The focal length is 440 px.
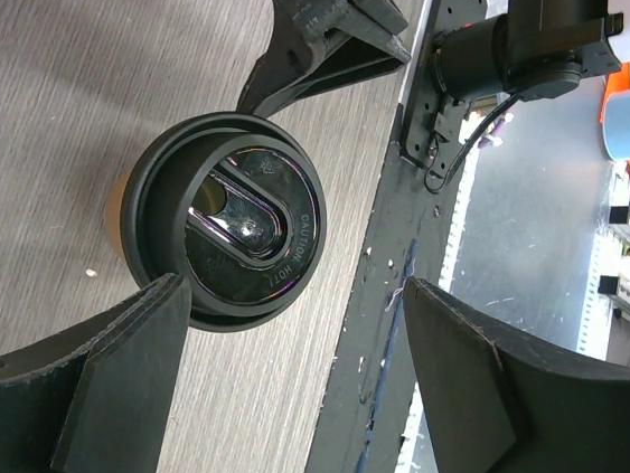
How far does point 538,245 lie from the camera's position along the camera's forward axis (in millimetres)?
551

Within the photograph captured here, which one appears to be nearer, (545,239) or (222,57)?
(222,57)

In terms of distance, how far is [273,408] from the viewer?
0.310 metres

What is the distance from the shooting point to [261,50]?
0.958 feet

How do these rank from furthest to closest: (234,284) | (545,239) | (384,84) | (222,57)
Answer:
(545,239) > (384,84) > (222,57) > (234,284)

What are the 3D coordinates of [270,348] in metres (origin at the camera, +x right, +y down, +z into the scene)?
(-0.031, 0.078, 0.306)

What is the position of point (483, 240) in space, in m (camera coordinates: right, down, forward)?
(0.180, 0.005, 0.471)

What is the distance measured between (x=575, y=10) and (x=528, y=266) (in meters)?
0.321

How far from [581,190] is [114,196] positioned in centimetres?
63.6

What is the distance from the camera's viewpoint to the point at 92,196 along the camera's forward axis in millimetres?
230

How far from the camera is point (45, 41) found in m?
0.214

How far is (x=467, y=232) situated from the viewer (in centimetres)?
44.9

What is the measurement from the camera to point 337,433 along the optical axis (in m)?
0.349

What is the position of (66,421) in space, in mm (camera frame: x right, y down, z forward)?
(-40, 30, 70)

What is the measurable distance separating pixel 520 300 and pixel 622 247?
0.355m

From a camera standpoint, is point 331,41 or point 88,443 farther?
point 331,41

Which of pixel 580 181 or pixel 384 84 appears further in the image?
pixel 580 181

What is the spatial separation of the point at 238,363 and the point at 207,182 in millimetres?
169

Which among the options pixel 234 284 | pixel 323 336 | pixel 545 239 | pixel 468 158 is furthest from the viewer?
pixel 545 239

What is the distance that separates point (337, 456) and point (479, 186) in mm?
296

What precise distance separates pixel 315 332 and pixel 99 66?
0.224 metres

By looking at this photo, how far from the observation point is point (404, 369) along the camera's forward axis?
1.295 ft

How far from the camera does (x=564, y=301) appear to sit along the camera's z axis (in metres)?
0.604
